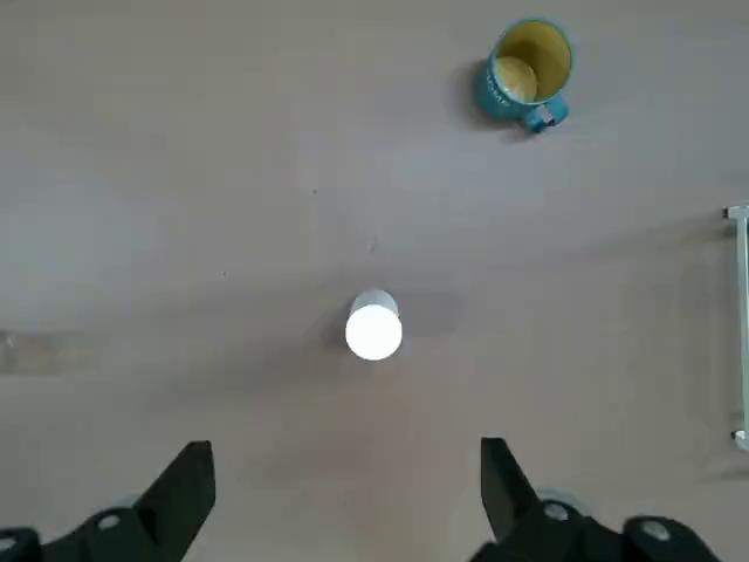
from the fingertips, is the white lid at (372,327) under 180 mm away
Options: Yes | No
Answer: No
